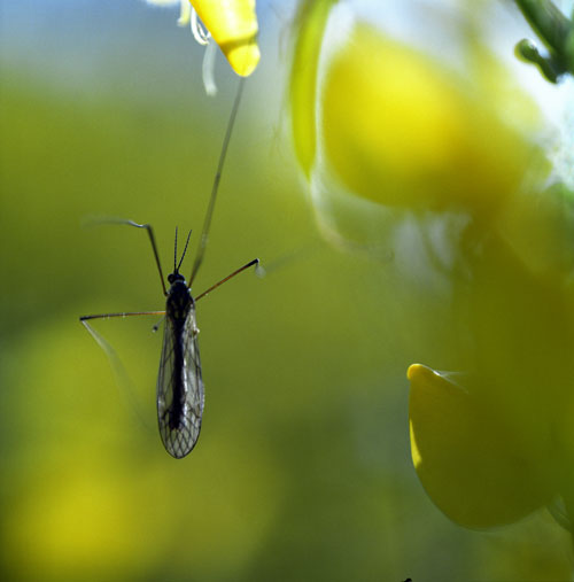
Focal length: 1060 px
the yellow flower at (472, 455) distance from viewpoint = 75 mm
